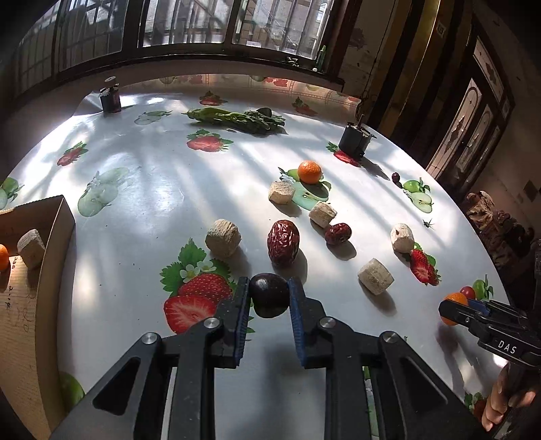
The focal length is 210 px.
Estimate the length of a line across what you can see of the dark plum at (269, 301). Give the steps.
Real span ≈ 2.7 cm
Opposite edges: (269, 272), (269, 318)
Span in pixels = 318 − 272 = 46 px
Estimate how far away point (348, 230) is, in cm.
20.4
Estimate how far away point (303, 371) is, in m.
0.122
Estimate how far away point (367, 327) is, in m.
0.154
